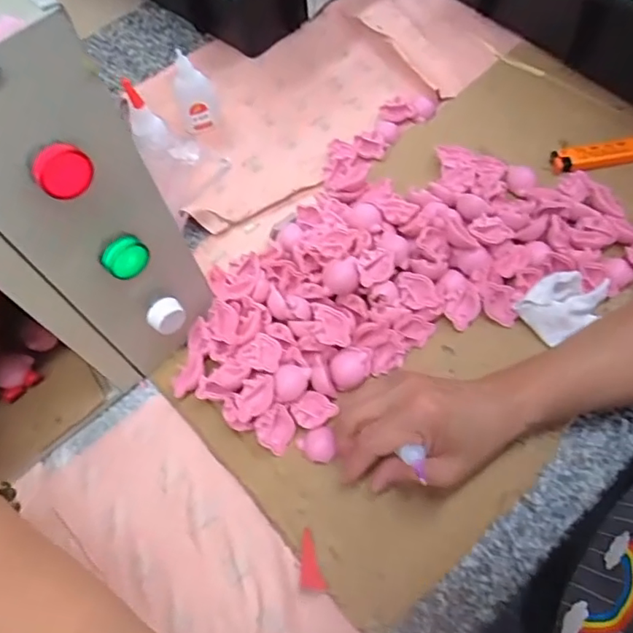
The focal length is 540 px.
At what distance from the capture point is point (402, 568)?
1.237 ft

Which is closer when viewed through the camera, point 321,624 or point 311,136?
point 321,624

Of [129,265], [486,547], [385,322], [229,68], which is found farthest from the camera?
[229,68]

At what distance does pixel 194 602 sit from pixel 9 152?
1.006ft

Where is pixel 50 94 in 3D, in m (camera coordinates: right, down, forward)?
(-0.123, -0.103, 0.250)

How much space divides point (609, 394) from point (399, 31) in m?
0.481

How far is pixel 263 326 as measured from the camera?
1.452 feet

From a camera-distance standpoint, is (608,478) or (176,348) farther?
(176,348)

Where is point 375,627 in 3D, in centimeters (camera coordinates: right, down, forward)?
(3.9, 20.4, 35.4)

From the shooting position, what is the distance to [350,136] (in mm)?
567

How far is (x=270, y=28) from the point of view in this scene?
0.643m

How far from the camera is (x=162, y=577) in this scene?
0.386 metres

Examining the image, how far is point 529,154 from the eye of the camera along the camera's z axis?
0.584 metres

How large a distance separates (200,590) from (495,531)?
211 mm

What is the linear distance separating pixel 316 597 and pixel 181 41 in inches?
25.67

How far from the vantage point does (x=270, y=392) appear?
406 millimetres

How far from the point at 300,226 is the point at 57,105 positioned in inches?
10.79

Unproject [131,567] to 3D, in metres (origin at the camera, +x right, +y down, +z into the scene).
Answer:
(-0.134, 0.182, 0.391)

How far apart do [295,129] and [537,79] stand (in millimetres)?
272

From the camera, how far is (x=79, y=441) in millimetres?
442

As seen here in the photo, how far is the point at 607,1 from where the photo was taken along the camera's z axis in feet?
1.680

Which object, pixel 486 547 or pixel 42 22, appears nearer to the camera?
pixel 42 22

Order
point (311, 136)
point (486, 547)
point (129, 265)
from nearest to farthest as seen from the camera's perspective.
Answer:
point (129, 265) < point (486, 547) < point (311, 136)
